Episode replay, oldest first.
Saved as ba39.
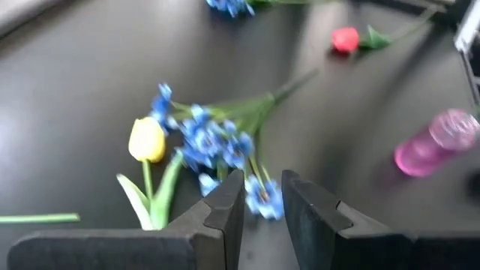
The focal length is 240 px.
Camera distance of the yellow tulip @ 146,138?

0.270 metres

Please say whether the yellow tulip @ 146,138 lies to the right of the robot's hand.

Nope

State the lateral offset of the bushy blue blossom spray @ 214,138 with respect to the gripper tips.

0.040 metres to the left

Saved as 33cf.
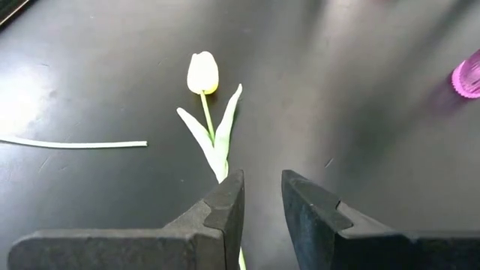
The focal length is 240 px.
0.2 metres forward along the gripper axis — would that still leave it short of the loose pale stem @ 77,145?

Nope

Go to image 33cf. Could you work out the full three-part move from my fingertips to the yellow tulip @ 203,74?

0.054 metres to the left, then 0.029 metres up, then 0.180 metres forward

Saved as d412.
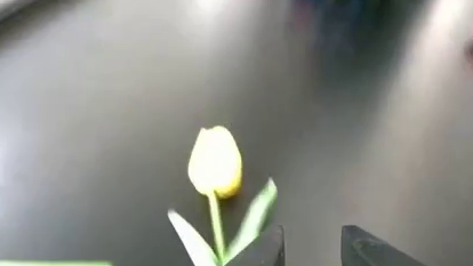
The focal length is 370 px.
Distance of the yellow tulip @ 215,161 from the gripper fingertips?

0.170 metres

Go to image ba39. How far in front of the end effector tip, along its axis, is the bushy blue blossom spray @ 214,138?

0.144 metres

